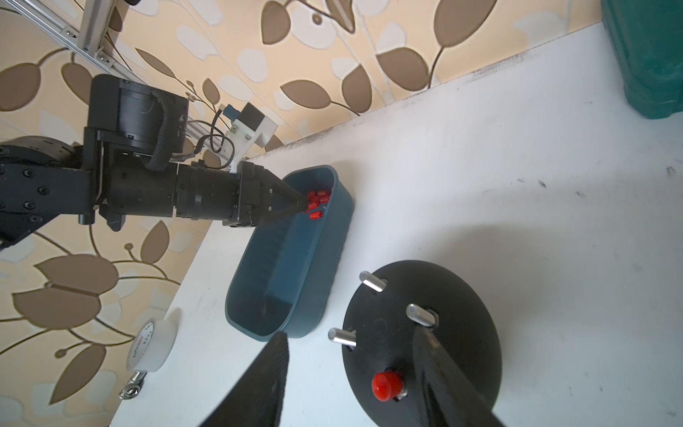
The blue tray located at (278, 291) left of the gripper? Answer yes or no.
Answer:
Yes
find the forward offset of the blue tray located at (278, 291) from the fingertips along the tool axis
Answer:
24.1 centimeters
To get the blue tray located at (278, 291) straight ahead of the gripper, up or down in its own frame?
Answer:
Down
